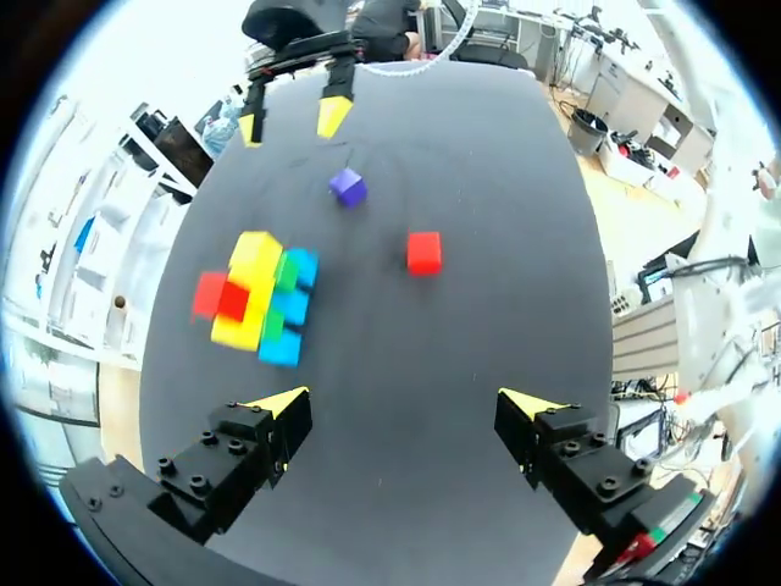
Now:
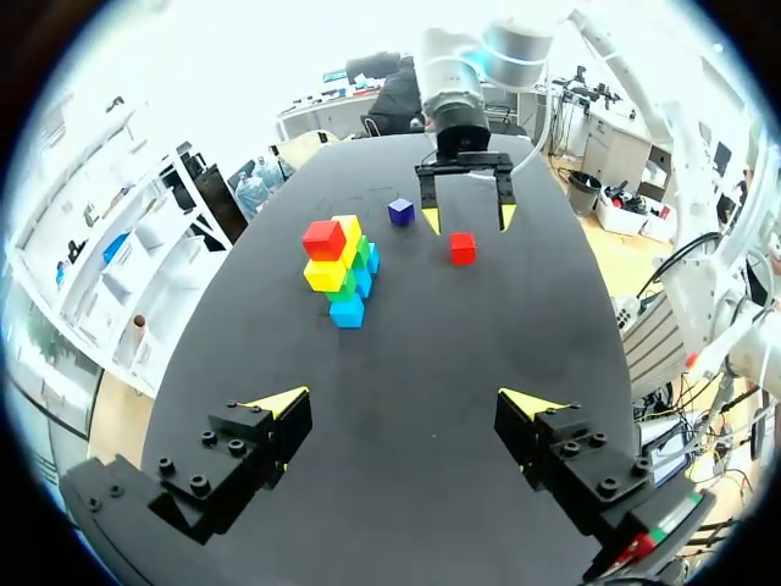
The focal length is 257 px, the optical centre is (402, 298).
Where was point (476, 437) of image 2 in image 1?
[421, 496]
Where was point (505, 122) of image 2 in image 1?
[503, 48]
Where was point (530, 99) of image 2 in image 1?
[533, 28]
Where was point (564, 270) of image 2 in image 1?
[562, 288]
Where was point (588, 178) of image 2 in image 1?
[594, 119]
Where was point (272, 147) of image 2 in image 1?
[235, 86]
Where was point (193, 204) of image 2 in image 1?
[155, 165]
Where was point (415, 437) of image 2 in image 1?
[361, 490]
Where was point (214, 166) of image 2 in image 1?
[175, 119]
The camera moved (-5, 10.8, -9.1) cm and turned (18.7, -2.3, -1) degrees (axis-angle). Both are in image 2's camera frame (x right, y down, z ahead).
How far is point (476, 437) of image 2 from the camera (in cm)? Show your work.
Same point in image 1: (421, 496)
Lens distortion: too large to triangulate
Depth ~ 21.1 cm
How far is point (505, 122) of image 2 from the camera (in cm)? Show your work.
Same point in image 1: (503, 48)
Lens distortion: too large to triangulate
Depth ~ 167.5 cm
